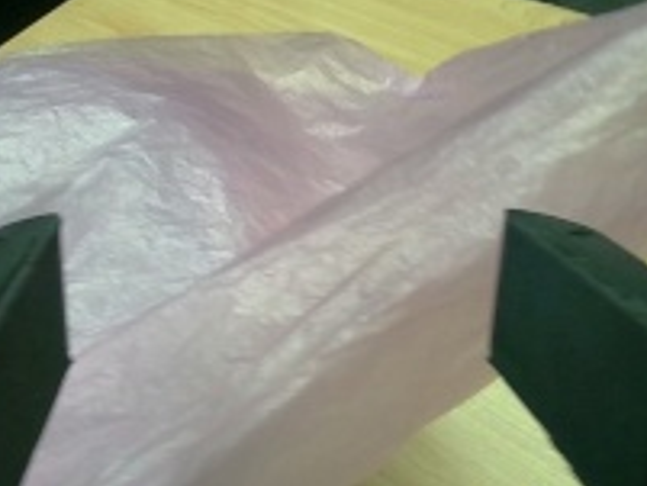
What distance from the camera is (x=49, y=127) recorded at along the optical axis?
0.215 metres

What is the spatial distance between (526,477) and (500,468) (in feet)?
0.037

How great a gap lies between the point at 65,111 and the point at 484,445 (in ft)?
0.798

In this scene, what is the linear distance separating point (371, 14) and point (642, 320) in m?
0.525

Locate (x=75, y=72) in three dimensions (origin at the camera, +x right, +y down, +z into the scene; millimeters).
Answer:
(-88, -60, 236)

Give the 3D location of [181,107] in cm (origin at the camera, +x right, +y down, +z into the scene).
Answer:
(-4.7, -4.5, 22.6)

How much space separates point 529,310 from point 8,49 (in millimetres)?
626

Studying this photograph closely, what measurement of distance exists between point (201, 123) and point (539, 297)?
0.501 ft

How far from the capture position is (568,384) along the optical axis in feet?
0.293

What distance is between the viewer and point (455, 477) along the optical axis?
0.336 m

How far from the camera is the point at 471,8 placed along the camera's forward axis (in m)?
0.551

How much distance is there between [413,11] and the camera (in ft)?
1.835

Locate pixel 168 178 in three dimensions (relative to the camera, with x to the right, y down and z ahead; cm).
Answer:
(-4.7, -2.0, 20.9)

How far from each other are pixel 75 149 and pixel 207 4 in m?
0.433

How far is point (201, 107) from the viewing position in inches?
9.07

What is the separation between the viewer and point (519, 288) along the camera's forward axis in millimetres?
99

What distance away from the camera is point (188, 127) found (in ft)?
0.721

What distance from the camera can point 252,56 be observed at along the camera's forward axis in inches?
10.37
